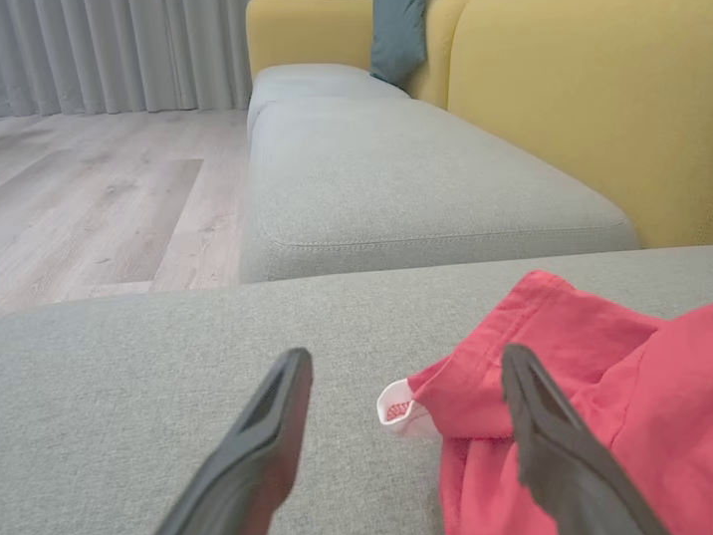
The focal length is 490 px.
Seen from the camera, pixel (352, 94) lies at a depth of 1.612 m.
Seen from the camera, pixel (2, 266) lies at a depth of 1.346 m.
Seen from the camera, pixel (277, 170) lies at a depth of 0.845 m.
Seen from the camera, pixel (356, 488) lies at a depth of 0.220 m.
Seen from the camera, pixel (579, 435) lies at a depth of 0.074 m.
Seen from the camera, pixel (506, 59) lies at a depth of 1.167 m.
